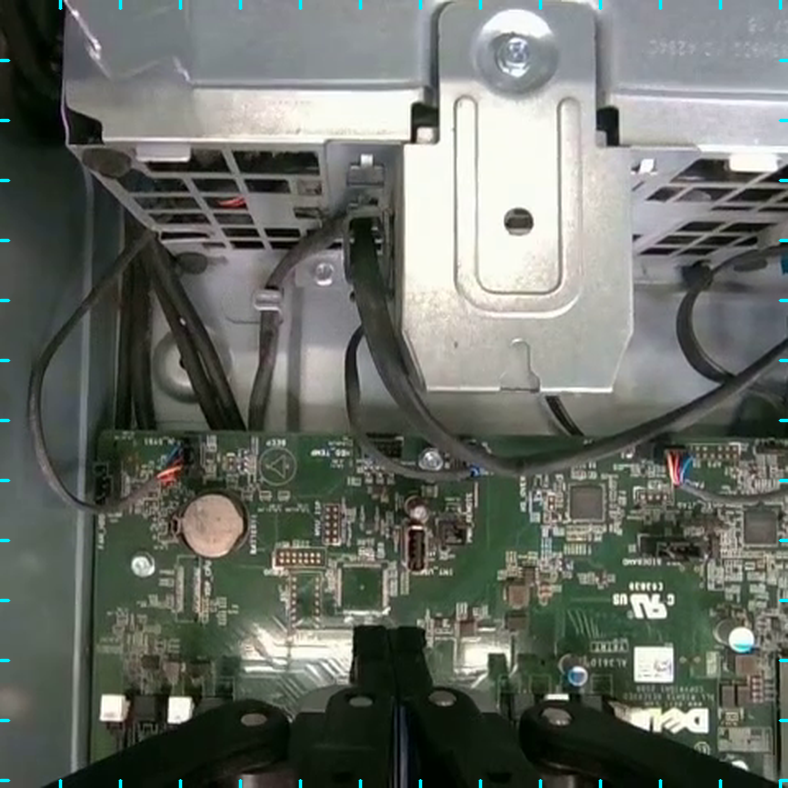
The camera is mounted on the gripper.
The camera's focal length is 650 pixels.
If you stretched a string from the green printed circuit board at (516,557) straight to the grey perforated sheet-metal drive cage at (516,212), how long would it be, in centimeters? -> 12.1 cm.
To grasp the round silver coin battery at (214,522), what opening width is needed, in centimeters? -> 2.2 cm.
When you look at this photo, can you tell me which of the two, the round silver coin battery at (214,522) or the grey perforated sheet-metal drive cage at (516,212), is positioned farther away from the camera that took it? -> The round silver coin battery.
